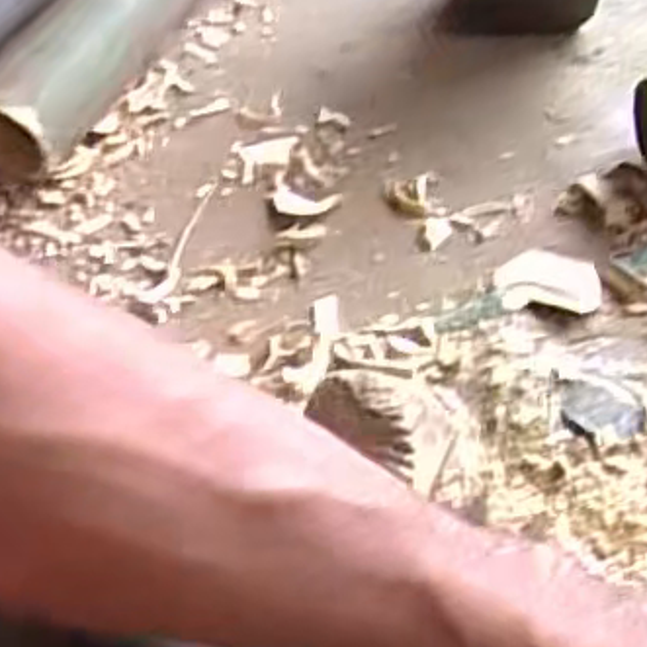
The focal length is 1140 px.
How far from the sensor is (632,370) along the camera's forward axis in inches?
22.73

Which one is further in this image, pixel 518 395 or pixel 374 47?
pixel 374 47

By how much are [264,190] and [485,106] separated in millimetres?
148

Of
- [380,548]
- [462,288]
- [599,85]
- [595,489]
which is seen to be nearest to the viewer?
[380,548]

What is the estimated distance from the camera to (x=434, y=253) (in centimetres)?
64.0

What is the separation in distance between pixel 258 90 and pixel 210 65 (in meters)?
0.045

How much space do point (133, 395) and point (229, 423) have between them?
0.086 ft

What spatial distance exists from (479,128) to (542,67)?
0.069m

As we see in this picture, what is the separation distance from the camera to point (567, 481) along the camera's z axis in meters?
0.544

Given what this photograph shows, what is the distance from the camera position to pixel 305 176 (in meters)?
0.676

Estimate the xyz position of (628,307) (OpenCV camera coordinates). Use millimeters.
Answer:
(160, -8, 601)

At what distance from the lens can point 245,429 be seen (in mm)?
272

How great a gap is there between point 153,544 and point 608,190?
0.459 metres

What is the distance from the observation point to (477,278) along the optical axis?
0.626 metres

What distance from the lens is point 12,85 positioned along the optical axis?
0.667m

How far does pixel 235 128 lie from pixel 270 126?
23mm

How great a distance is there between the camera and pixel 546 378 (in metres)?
0.574

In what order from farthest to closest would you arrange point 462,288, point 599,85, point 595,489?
point 599,85, point 462,288, point 595,489

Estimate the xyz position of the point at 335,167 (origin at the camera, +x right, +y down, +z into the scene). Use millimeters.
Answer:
(7, -93, 677)

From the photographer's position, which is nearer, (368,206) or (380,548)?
(380,548)

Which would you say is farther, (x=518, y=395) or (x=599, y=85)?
(x=599, y=85)

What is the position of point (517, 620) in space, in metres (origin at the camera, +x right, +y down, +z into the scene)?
(0.048, 0.074, 0.292)

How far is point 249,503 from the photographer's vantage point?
0.266m
